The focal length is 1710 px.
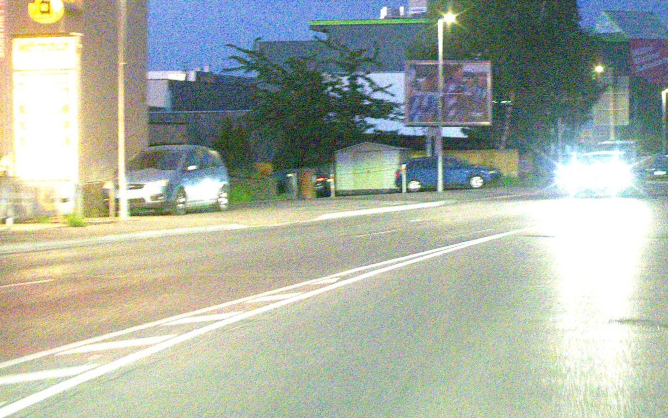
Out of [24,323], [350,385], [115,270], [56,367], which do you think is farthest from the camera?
[115,270]

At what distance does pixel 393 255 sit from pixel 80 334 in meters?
9.73

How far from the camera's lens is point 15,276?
19.8 metres

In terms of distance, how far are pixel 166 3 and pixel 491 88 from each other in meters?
24.9

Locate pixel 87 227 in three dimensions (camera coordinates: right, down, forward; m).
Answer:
(-4.18, 0.31, 29.23)

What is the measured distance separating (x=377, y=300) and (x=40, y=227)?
13593mm

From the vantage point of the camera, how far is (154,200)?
3850 cm

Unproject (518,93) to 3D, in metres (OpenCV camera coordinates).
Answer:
(8.39, -5.23, 77.75)

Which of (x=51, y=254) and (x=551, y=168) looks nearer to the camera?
(x=51, y=254)

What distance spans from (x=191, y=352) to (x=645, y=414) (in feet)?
12.4

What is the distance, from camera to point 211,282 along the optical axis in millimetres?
18636

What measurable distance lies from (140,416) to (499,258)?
43.4ft

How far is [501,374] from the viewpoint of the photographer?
1116 centimetres

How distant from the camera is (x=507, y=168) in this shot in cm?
7088

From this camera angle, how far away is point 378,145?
243 ft

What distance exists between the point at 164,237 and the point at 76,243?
2.37 meters

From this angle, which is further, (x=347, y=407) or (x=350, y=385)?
(x=350, y=385)

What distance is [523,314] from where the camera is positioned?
15074 mm

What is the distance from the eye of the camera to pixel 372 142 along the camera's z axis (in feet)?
243

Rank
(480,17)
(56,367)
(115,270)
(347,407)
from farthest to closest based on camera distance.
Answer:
(480,17) → (115,270) → (56,367) → (347,407)

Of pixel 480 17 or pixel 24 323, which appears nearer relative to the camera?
pixel 24 323

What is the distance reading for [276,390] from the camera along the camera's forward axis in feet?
34.3

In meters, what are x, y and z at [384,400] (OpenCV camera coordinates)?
(0.29, 1.10, 9.95)
